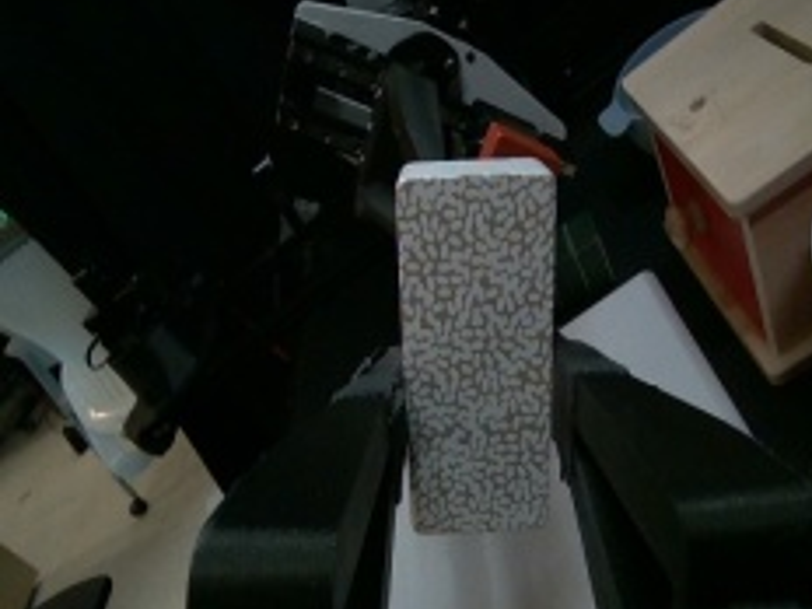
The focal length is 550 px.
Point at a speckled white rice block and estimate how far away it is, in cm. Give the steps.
Pixel: (474, 236)
Edge pixels: (404, 346), (551, 346)
Apparent size = 551 - 404 = 147 px
True size ≈ 3.4 cm
Depth = focal length · true size / apparent size = 550 · 3.4 / 147 = 12.7 cm
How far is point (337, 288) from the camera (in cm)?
71.3
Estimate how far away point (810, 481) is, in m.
0.266
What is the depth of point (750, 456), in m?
0.084
